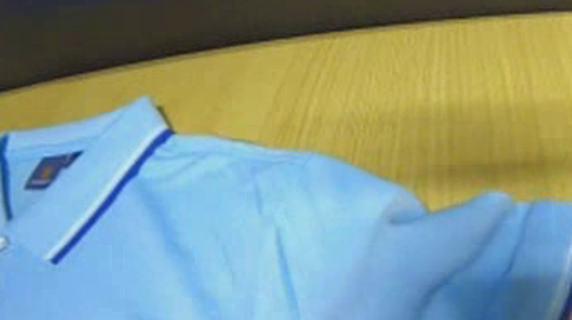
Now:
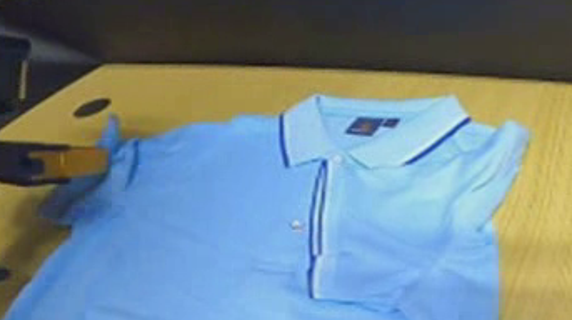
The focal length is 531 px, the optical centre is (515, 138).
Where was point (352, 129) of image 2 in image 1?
[33, 180]
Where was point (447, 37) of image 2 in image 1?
[146, 2]
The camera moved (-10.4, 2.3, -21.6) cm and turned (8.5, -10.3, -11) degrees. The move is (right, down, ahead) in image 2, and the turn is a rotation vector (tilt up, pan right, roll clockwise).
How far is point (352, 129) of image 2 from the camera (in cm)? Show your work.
In image 1: (33, 180)
Lens distortion: too large to triangulate
Estimated depth ~ 49.6 cm
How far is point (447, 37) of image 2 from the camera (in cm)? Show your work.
In image 1: (146, 2)
Lens distortion: too large to triangulate
Estimated depth ~ 56.3 cm
